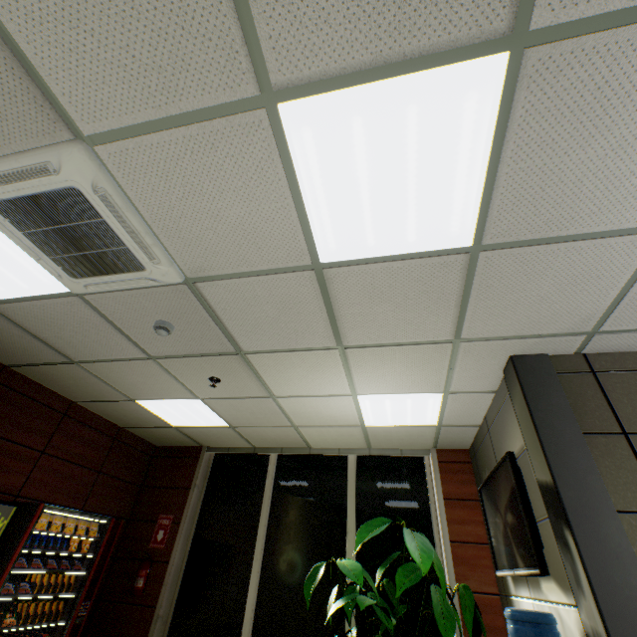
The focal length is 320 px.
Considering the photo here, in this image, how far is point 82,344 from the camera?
128 inches

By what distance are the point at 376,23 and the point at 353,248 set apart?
106 centimetres

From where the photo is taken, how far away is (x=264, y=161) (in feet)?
5.36

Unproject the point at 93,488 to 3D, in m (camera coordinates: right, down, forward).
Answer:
(-3.35, 2.52, 4.73)

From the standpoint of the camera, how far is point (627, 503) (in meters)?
2.07

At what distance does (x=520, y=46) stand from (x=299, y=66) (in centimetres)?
86

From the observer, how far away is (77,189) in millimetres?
1777

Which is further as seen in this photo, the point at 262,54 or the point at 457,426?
the point at 457,426

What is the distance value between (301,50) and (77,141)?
122cm

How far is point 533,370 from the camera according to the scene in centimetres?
269

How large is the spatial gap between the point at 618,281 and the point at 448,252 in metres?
1.15

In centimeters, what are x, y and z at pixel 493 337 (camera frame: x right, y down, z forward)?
(146, 16, 267)

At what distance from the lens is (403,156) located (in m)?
1.56

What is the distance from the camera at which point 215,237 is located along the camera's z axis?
204cm

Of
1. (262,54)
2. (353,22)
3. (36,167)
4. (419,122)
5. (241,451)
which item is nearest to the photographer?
(353,22)

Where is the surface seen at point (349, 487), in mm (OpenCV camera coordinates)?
(494, 2657, 5016)

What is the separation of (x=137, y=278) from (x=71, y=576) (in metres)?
3.90

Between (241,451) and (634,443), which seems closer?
(634,443)

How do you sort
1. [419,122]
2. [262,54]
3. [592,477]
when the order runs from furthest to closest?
[592,477]
[419,122]
[262,54]

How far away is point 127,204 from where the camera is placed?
188cm

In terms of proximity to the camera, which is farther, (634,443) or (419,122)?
(634,443)

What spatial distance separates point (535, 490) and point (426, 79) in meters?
2.98

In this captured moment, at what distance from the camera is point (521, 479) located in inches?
105
